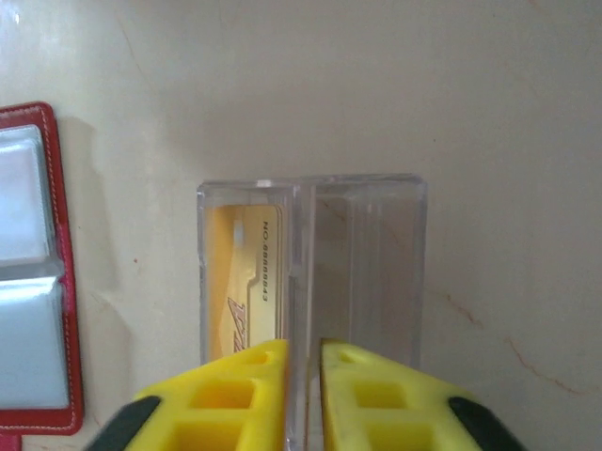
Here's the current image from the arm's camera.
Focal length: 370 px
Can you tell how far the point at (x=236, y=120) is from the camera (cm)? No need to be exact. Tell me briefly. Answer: The camera sees the point at (x=236, y=120) at a depth of 16 centimetres.
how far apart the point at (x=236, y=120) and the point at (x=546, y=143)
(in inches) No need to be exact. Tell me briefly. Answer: As the crow flies, the point at (x=236, y=120) to the point at (x=546, y=143) is 5 inches.
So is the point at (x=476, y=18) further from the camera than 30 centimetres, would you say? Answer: Nope
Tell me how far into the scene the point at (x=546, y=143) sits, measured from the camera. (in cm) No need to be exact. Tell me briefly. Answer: From the viewpoint of this photo, the point at (x=546, y=143) is 14 centimetres away.
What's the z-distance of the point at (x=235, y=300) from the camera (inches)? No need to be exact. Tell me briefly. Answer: Seen from the camera, the point at (x=235, y=300) lies at a depth of 5 inches.
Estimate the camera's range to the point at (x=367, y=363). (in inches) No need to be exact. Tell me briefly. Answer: The depth of the point at (x=367, y=363) is 3 inches.
